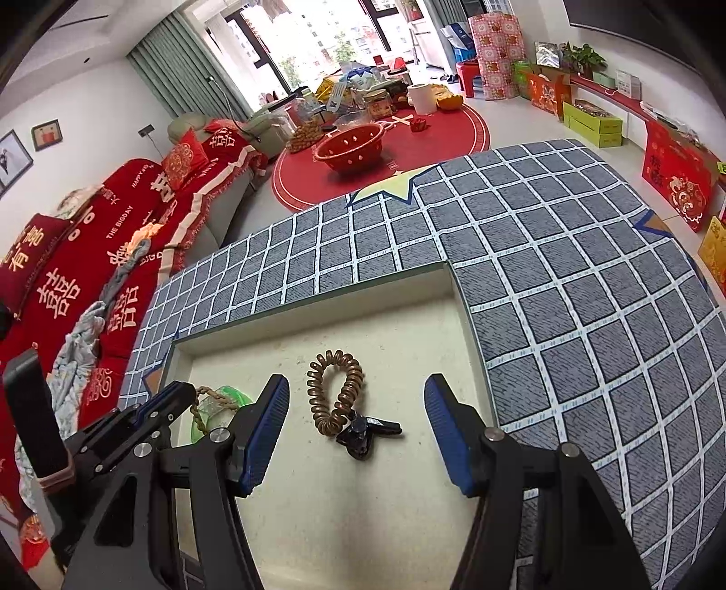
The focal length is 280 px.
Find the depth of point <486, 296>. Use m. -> Around 0.188 metres.
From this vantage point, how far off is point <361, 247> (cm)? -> I'd say 26.9 centimetres.
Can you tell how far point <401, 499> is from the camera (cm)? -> 13.5 centimetres.
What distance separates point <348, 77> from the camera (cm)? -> About 86.8 centimetres from the camera.
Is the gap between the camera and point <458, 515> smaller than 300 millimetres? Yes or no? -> Yes.
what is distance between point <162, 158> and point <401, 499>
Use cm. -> The distance is about 310.2 centimetres.
